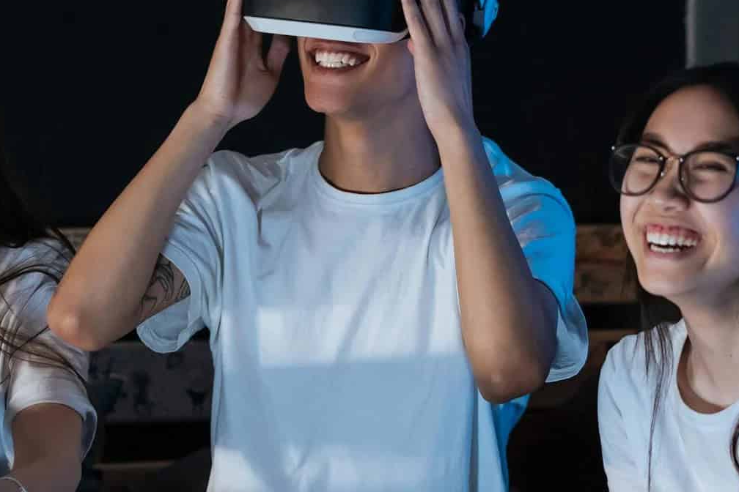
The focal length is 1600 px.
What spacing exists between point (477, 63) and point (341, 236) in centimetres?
141

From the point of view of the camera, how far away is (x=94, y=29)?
124 inches

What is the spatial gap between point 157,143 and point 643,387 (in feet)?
5.22

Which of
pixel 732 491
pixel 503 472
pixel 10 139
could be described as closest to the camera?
pixel 732 491

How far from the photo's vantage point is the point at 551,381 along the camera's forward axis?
205 cm

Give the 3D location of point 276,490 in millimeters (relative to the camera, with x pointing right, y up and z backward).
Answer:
(-116, -306, -1991)

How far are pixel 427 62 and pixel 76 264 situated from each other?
50cm

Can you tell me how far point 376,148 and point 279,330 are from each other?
264 millimetres

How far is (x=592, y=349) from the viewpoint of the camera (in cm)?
332

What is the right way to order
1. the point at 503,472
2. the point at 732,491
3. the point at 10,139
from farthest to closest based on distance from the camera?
the point at 10,139 > the point at 503,472 > the point at 732,491

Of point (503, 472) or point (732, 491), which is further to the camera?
point (503, 472)

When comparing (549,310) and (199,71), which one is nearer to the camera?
(549,310)

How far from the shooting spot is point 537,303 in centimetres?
187

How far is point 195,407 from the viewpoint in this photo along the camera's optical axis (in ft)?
10.4

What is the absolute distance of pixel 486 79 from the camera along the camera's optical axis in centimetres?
340

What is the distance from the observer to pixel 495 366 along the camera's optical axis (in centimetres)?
185

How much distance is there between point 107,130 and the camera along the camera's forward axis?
10.4ft

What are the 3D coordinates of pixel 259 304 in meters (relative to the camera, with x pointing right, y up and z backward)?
(-0.14, -0.08, -2.05)

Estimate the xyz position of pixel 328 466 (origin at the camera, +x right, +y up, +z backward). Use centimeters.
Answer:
(-5, -27, -198)

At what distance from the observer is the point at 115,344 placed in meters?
3.16

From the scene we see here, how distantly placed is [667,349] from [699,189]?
23 cm

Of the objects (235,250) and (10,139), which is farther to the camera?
(10,139)

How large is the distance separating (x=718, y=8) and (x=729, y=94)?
176cm
